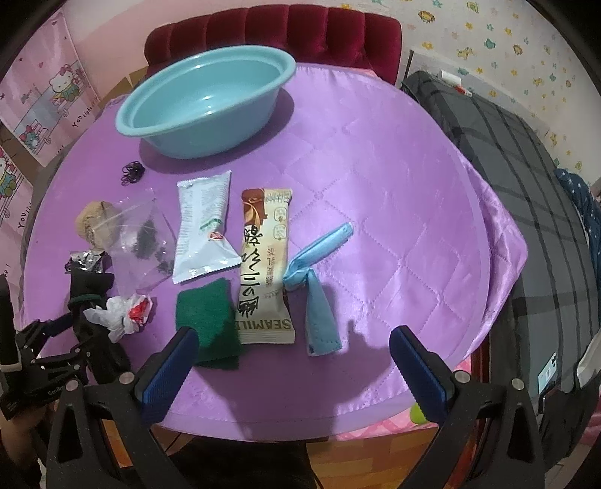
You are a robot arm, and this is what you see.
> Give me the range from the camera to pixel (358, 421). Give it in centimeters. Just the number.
17.5
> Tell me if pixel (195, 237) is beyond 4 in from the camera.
Yes.
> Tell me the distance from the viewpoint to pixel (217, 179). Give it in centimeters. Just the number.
25.4
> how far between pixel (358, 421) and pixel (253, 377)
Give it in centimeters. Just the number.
11.0
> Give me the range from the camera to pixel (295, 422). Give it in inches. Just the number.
7.0
